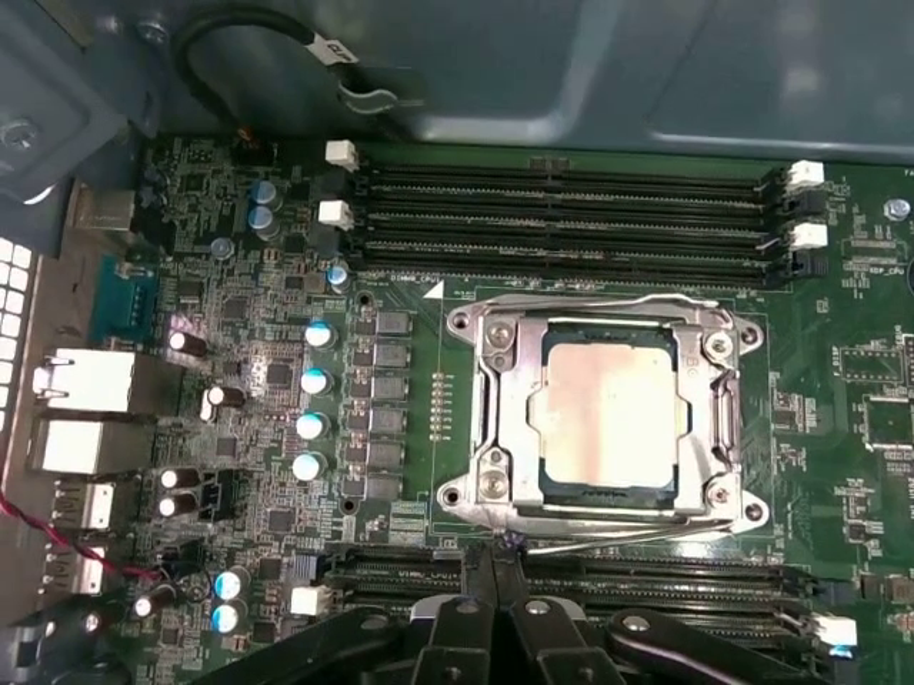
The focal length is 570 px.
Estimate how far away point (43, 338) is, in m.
0.15
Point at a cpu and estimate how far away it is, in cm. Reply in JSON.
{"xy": [607, 413], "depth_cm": 17.4}
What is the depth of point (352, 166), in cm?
18.1
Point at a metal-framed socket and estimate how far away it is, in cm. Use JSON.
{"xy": [493, 413], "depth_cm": 17.7}
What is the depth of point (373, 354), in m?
0.18
